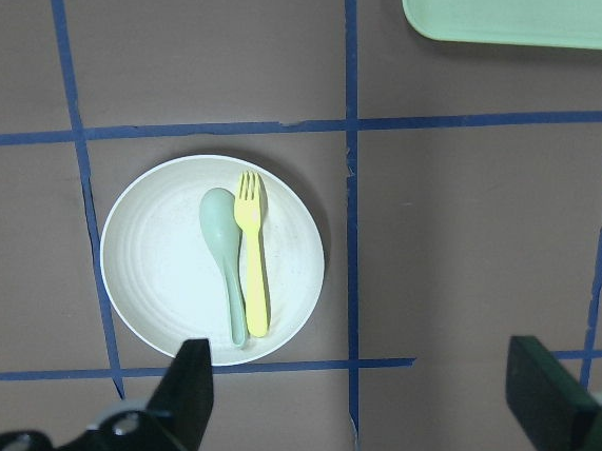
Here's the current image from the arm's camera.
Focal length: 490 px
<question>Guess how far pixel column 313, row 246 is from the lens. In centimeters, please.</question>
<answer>45.5 cm</answer>
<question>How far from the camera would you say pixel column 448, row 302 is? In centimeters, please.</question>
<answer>47.9 cm</answer>
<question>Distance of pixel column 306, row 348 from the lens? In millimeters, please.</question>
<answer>497 mm</answer>
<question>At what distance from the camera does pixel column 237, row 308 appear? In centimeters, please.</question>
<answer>46.9 cm</answer>
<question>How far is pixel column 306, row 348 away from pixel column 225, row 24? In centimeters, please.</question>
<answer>31.1 cm</answer>
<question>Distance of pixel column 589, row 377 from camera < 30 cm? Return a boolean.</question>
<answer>false</answer>
